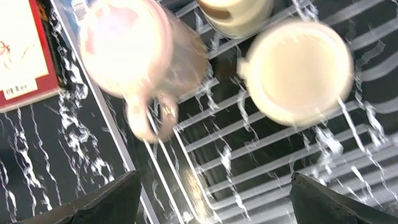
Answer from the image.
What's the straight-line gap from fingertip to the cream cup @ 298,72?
11.7 cm
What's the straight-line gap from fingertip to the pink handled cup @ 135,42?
13.0 cm
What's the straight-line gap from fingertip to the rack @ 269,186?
19.7 cm
